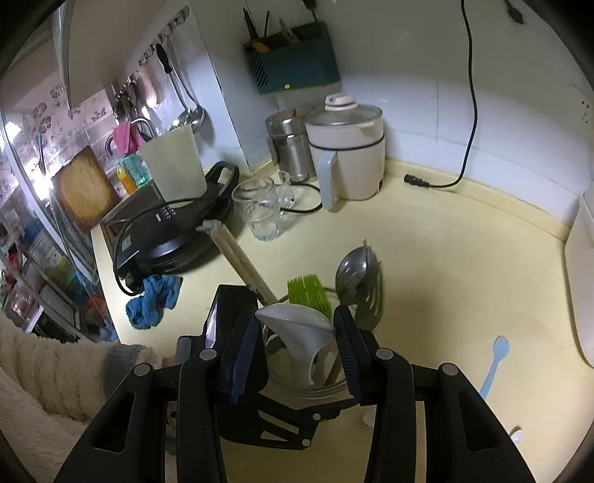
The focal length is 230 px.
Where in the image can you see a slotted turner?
(372, 297)

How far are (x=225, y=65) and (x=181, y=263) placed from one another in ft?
1.591

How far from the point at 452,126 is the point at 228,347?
1.790ft

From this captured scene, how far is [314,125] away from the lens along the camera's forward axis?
38.8 cm

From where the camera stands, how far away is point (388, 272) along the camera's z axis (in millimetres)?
346

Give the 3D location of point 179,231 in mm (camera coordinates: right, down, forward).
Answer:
(-218, -43, 397)

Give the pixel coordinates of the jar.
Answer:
[297,386]

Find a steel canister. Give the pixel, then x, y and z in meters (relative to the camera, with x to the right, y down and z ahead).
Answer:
[291,149], at (-0.006, -0.254, 0.514)

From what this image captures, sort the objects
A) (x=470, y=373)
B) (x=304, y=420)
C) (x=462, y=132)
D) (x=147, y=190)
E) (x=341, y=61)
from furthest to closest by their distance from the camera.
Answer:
(x=147, y=190) > (x=341, y=61) > (x=462, y=132) > (x=470, y=373) > (x=304, y=420)

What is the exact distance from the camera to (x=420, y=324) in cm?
27.2

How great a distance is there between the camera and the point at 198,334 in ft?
1.115

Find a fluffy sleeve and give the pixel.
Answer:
(44, 372)

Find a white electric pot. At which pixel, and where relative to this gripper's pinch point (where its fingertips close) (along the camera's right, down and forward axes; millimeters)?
(348,160), offset (104, -217, 277)

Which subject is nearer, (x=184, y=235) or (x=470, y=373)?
(x=470, y=373)

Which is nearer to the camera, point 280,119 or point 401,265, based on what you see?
point 401,265

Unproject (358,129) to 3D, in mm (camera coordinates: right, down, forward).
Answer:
(116, -224, 358)

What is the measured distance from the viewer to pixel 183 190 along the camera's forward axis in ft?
1.469

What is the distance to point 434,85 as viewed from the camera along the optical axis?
0.997 feet

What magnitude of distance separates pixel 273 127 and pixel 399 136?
0.302 meters

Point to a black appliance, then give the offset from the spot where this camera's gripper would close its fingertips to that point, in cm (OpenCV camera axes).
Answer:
[174,238], offset (-22.6, -6.7, 26.0)

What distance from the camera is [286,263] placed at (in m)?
0.407

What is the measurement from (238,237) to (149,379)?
0.442 m

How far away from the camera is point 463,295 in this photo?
278 mm
